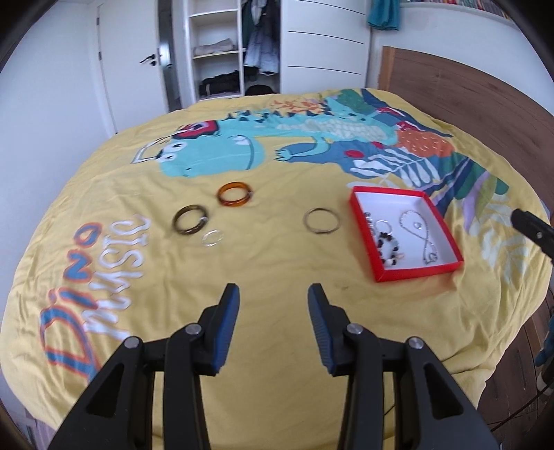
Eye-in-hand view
Depth-wise, of pixel (158, 153) and pixel (305, 326), the nearer is pixel (305, 326).
Relative to the camera, pixel (152, 251) sits at a depth of 34.8 centimeters.
Checking pixel (191, 260) against pixel (268, 216), the one with less depth is pixel (191, 260).
From pixel (205, 88) to pixel (305, 326) it is 179.8 centimeters.
The distance from the camera to pixel (205, 88) is 135.7 centimeters.
